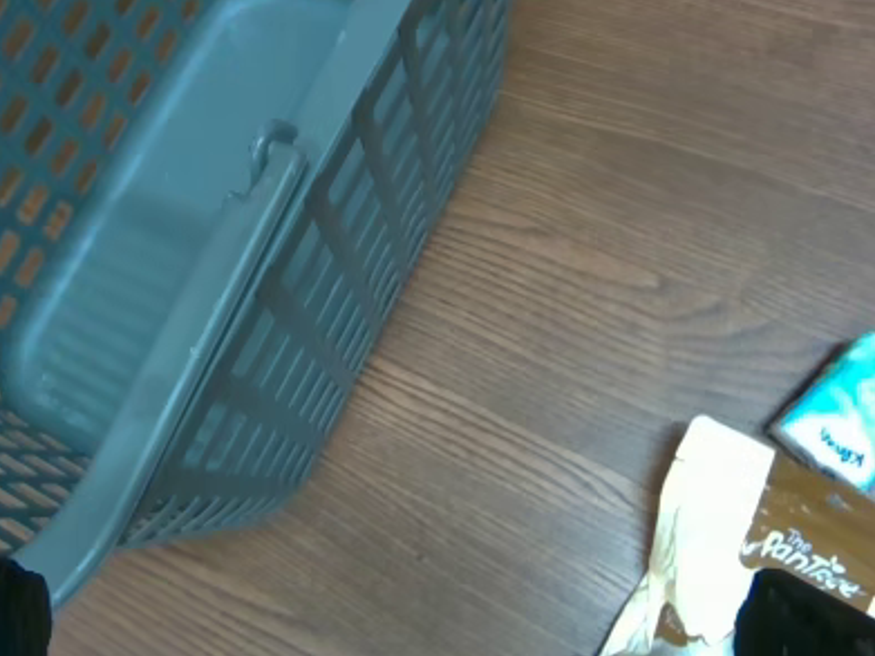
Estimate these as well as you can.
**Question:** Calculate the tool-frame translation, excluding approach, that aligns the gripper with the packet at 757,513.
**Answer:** right 0.184m; down 0.160m

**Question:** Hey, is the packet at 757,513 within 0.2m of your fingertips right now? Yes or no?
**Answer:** no

